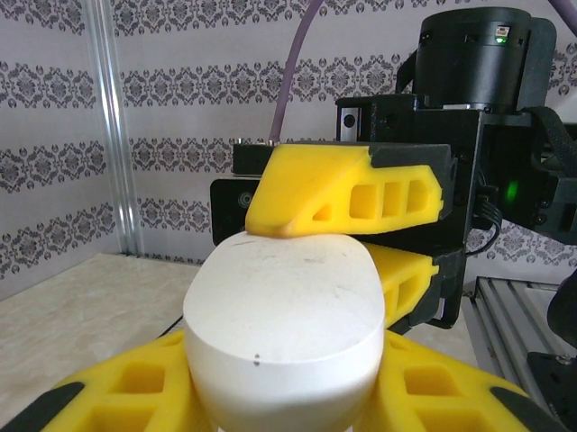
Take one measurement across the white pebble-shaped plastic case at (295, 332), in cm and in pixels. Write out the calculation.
True size: about 3.6 cm
Endpoints: (185, 332), (383, 332)
Apparent size = 383 - 185 = 198 px
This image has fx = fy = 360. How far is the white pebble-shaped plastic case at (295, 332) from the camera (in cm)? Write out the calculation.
Depth = focal length * true size / apparent size = 360 * 3.6 / 198 = 6.5 cm
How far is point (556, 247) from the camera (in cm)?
56.5
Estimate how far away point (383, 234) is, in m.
0.157
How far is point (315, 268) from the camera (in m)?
0.076
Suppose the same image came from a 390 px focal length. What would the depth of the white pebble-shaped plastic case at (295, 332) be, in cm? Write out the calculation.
Depth = focal length * true size / apparent size = 390 * 3.6 / 198 = 7.1 cm
